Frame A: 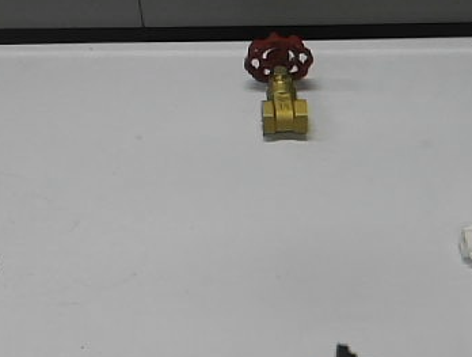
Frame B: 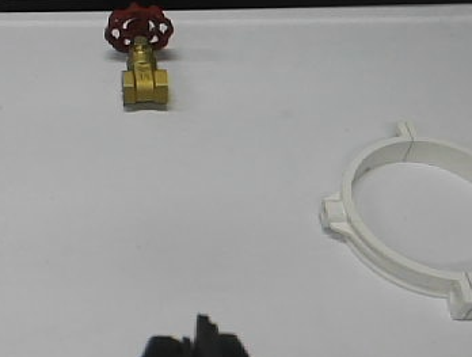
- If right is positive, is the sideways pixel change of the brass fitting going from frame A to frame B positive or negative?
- negative
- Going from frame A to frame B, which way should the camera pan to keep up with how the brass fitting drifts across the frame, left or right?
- left
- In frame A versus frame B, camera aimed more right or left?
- left
